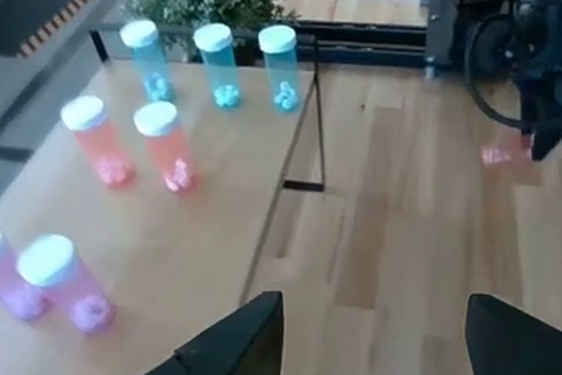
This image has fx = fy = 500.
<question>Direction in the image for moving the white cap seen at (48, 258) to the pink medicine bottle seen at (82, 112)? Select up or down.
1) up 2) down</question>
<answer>1</answer>
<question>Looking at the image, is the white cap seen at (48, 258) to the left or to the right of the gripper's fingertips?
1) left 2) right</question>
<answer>1</answer>
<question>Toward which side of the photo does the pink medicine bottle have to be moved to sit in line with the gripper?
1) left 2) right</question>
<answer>2</answer>
